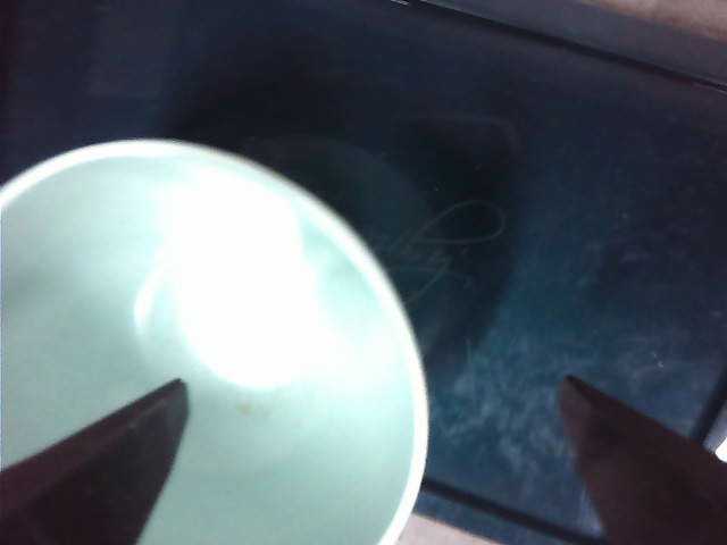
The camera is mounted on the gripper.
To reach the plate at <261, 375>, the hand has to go left.
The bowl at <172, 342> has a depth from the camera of 18 centimeters.
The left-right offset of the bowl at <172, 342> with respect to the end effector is 7 centimeters to the left.
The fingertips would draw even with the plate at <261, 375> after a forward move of 5 centimeters.
